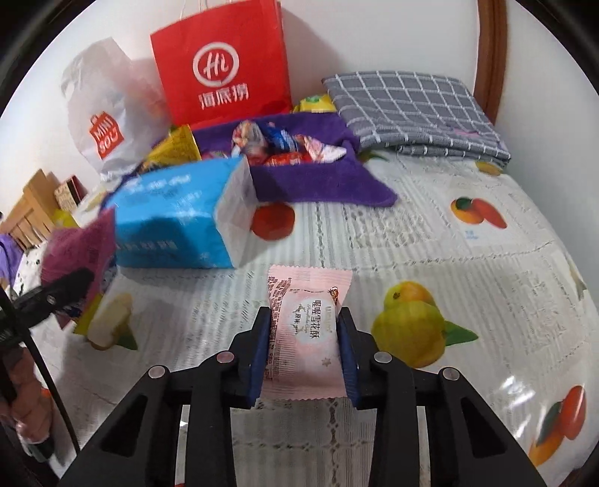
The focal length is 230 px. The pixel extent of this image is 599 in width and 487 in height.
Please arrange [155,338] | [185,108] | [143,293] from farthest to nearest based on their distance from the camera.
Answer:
1. [185,108]
2. [143,293]
3. [155,338]

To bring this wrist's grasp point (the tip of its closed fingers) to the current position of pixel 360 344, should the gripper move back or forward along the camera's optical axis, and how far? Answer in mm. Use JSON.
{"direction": "back", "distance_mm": 43}

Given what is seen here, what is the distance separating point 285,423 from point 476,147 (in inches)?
17.07

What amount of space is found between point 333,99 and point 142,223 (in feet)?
1.14

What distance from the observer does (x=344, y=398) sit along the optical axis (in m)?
0.11

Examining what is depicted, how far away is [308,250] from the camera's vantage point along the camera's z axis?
185mm

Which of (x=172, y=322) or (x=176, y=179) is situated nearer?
(x=172, y=322)

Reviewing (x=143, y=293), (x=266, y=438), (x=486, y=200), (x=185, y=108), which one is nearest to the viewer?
(x=266, y=438)

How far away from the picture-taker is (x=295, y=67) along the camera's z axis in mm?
356

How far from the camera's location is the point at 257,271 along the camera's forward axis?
0.17 metres

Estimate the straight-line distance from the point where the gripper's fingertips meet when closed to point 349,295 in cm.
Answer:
4.0

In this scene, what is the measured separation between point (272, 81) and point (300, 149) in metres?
0.17

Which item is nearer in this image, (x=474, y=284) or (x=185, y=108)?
(x=474, y=284)

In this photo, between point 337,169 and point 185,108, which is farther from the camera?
point 185,108

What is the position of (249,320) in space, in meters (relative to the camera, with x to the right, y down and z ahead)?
(-0.037, 0.043, 0.147)

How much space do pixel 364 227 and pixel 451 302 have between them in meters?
0.10

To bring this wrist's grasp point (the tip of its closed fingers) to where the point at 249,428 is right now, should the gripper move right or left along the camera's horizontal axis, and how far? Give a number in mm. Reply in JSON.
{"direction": "left", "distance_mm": 31}

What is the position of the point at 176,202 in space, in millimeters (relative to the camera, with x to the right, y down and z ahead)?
(-93, -38, 147)

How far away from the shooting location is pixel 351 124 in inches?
11.29

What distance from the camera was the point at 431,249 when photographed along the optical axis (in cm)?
17.3

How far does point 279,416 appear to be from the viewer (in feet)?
0.34

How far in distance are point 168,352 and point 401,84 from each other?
1.765 feet

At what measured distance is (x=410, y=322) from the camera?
0.14 metres

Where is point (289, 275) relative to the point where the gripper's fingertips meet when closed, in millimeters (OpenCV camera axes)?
(-9, -25, 0)

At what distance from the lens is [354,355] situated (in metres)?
0.08

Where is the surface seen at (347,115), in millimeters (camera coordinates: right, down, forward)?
(66, -208, 296)

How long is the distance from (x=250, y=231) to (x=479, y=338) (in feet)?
0.68
